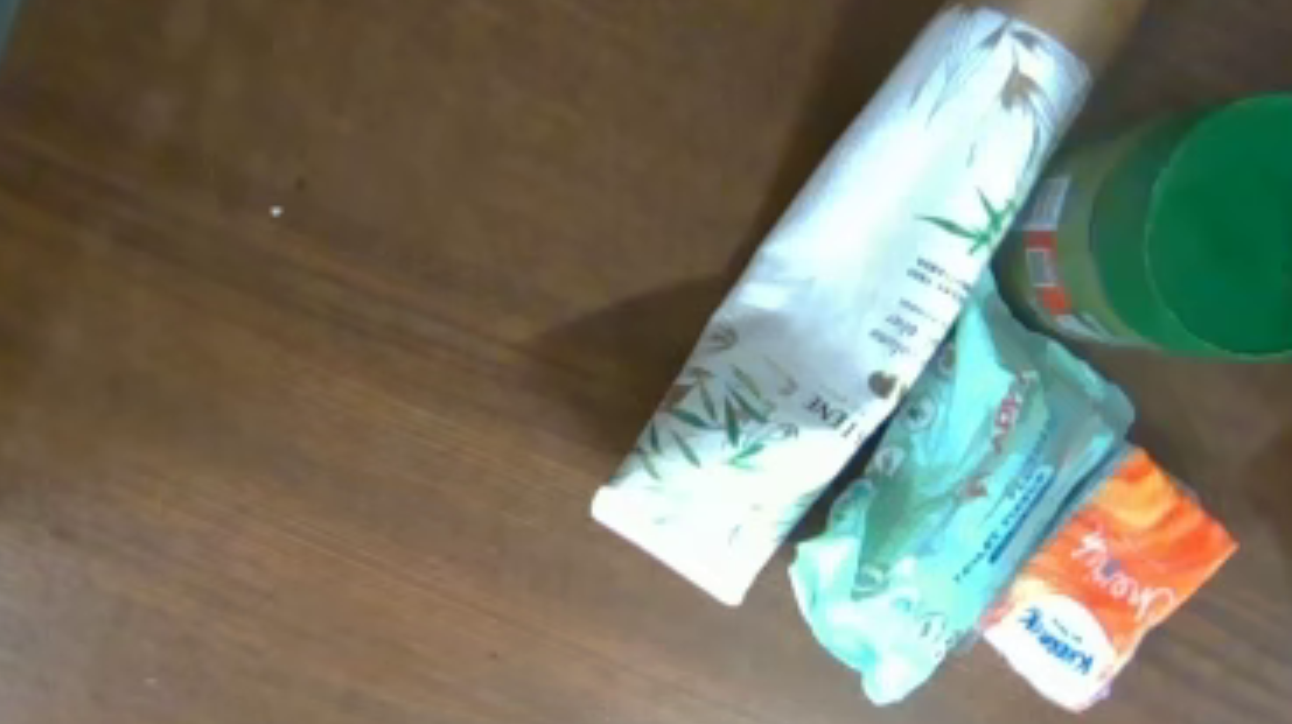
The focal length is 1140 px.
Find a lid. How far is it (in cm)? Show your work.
Pixel: (1272, 239)
Edges: (1272, 96), (1272, 355)
Size in pixels = 355 − 96 = 259 px
True size ≈ 6.4 cm
Distance from the camera = focal length × true size / size in pixels = 1140 × 6.4 / 259 = 28.2 cm
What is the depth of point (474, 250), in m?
0.357
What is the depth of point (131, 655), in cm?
37.4
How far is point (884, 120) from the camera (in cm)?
32.9
